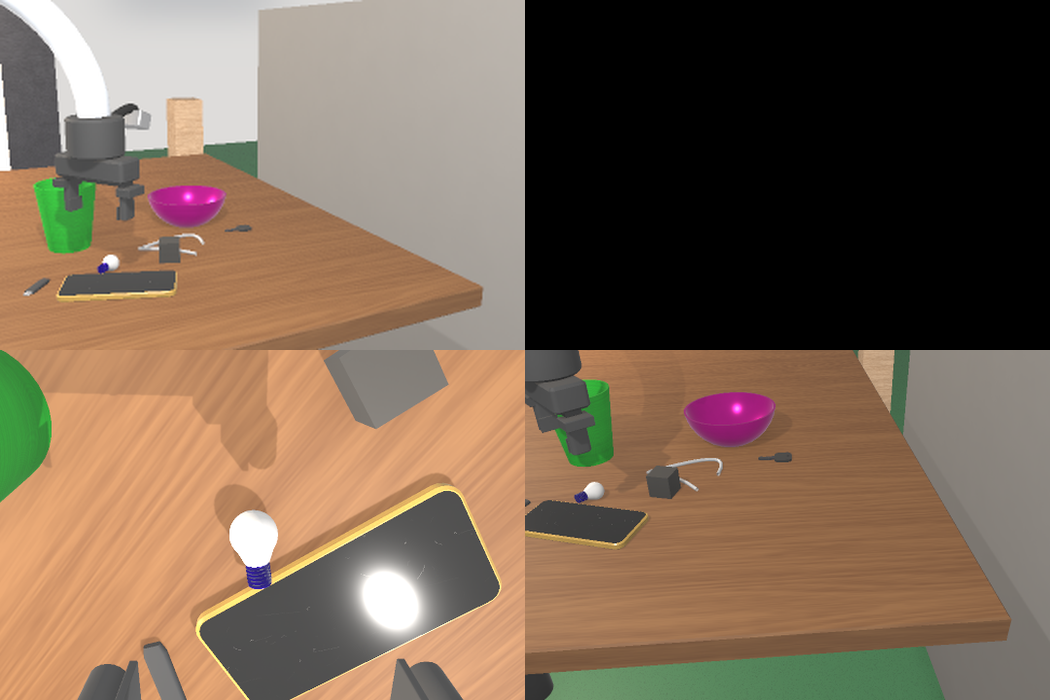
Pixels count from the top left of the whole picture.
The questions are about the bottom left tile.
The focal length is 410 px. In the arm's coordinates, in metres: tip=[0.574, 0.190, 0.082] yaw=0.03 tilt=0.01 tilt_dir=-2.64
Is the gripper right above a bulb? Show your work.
Bulb: pixel (255, 545)
Going straight down, the gripper lands at: (257, 578)
Gap right in the image ≈ -0.002 m
Gap up in the image ≈ 0.019 m
Image right, in the arm's axes = (cos(yaw), sin(yaw)) = (cos(0.03), sin(0.03)) = (1.000, 0.030)
Image up, in the arm's axes = (-sin(yaw), cos(yaw)) = (-0.030, 1.000)
Move = gap right × image right + gap up × image up = -0.002 × (1.000, 0.030) + 0.019 × (-0.030, 1.000) = (-0.003, 0.019) m
Goal = tip + move = (0.574, 0.190) + (-0.003, 0.019) = (0.571, 0.209) m
Length of the move = √((-0.003)² + 0.019²) = 0.019 m
Lined up (within 0.02 m)? 0.019 < 0.02, so yes
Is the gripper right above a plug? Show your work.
Plug: pixel (162, 672)
Going straight down, the gripper lands at: (257, 578)
Gap right in the image ≈ -0.050 m
Gap up in the image ≈ -0.063 m
Image right, in the arm's axes = (cos(yaw), sin(yaw)) = (cos(0.03), sin(0.03)) = (1.000, 0.030)
Image up, in the arm's axes = (-sin(yaw), cos(yaw)) = (-0.030, 1.000)
Move = gap right × image right + gap up × image up = -0.050 × (1.000, 0.030) + (-0.063) × (-0.030, 1.000) = (-0.048, -0.065) m
Goal = tip + move = (0.574, 0.190) + (-0.048, -0.065) = (0.526, 0.125) m
Length of the move = √((-0.048)² + (-0.065)²) = 0.081 m
Lined up (within 0.02 m)? 0.081 ≥ 0.02, so no
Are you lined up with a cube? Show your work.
Cube: pixel (384, 381)
Going straight down, the gripper lands at: (257, 578)
Gap right in the image ≈ 0.044 m
Gap up in the image ≈ 0.088 m
Image right, in the arm's axes = (cos(yaw), sin(yaw)) = (cos(0.03), sin(0.03)) = (1.000, 0.030)
Image up, in the arm's axes = (-sin(yaw), cos(yaw)) = (-0.030, 1.000)
Move = gap right × image right + gap up × image up = 0.044 × (1.000, 0.030) + 0.088 × (-0.030, 1.000) = (0.041, 0.089) m
Goal = tip + move = (0.574, 0.190) + (0.041, 0.089) = (0.615, 0.279) m
Length of the move = √(0.041² + 0.089²) = 0.098 m
Lined up (within 0.02 m)? 0.098 ≥ 0.02, so no
